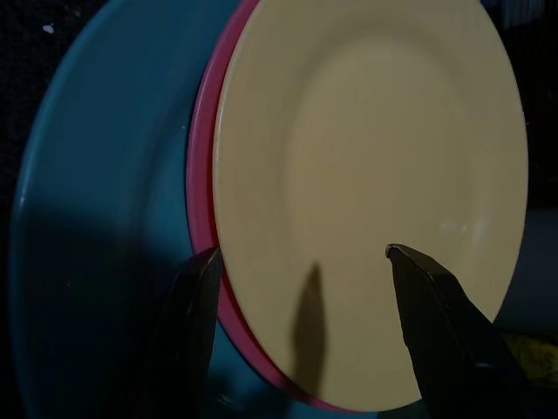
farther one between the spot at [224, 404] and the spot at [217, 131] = the spot at [224, 404]
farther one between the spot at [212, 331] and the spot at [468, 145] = the spot at [468, 145]
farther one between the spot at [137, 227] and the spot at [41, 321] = the spot at [137, 227]
